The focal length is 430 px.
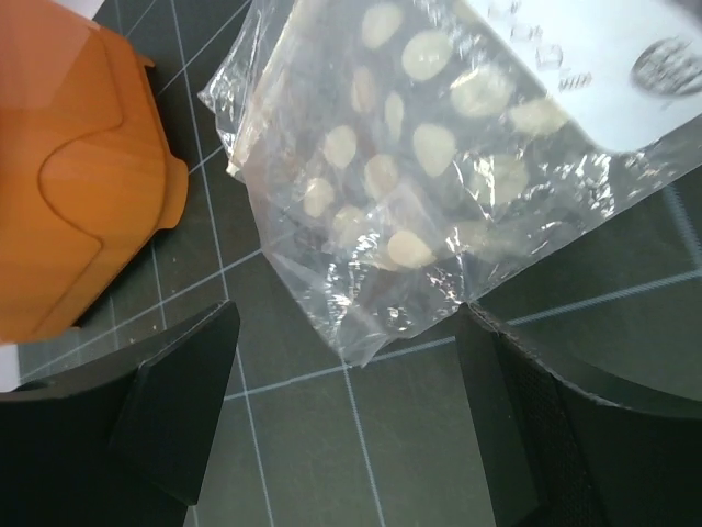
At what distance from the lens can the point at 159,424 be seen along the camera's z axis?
92mm

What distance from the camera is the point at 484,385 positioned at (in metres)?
0.12

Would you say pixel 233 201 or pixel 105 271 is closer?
pixel 233 201

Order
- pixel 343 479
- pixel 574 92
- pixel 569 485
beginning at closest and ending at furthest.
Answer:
pixel 569 485
pixel 574 92
pixel 343 479

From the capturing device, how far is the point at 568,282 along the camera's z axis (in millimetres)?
216

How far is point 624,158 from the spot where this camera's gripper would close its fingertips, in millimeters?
119

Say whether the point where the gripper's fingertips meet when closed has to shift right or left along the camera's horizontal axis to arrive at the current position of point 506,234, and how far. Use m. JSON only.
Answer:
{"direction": "right", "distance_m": 0.073}

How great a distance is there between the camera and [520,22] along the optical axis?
183 mm

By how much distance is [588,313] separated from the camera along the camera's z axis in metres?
0.21

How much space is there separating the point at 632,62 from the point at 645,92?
0.045 ft

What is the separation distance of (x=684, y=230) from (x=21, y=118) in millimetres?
399

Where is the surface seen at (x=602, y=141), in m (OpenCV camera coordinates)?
(0.095, -0.046, 0.162)

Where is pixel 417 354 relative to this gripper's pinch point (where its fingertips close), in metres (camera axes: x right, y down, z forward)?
(0.043, 0.038, 0.116)

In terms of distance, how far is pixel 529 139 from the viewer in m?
0.18

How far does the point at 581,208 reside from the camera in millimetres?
171

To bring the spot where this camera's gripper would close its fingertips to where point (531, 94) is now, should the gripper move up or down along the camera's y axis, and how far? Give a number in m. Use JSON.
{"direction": "up", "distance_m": 0.089}

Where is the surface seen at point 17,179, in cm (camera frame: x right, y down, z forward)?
(-23.2, -5.8, 29.3)

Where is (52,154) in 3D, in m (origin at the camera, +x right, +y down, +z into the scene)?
(-0.218, -0.079, 0.308)

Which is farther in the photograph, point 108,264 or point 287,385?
point 108,264

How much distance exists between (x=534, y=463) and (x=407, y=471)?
0.654 feet

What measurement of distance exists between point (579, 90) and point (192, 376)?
17.3 centimetres

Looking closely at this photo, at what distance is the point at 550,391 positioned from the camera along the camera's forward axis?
81mm

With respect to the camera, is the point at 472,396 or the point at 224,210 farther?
the point at 224,210

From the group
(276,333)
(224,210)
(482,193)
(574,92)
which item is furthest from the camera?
(224,210)

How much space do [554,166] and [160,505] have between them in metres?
0.18

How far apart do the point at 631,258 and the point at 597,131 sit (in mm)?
72

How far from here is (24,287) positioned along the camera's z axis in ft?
1.26
